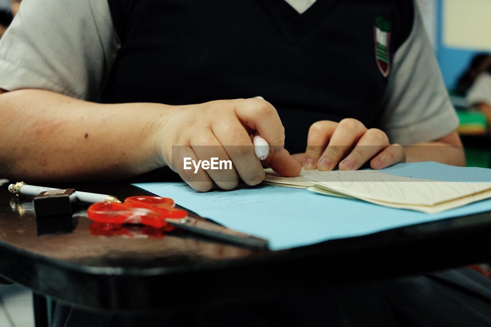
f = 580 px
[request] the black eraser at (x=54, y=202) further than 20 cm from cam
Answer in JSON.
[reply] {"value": true}
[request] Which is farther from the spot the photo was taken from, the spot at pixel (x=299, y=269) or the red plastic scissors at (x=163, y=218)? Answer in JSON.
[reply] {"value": "red plastic scissors at (x=163, y=218)"}
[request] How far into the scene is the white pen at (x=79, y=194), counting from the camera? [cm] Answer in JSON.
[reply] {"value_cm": 44.9}
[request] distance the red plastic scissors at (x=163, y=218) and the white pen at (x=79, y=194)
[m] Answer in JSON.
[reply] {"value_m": 0.101}
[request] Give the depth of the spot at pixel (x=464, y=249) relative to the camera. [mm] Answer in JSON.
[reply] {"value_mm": 364}
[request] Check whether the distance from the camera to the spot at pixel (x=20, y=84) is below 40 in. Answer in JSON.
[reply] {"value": true}
